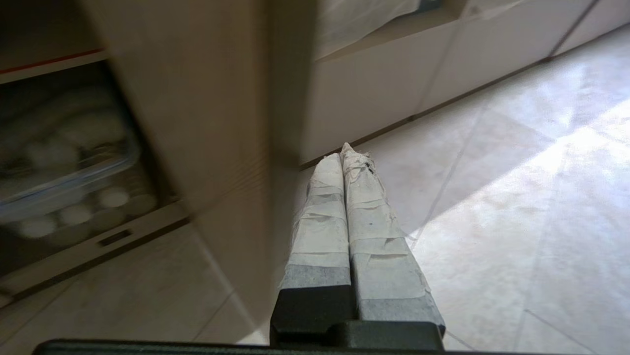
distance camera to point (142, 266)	84 cm
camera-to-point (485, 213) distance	105 cm
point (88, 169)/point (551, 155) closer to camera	point (88, 169)
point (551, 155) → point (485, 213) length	45 cm
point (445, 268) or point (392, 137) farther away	point (392, 137)
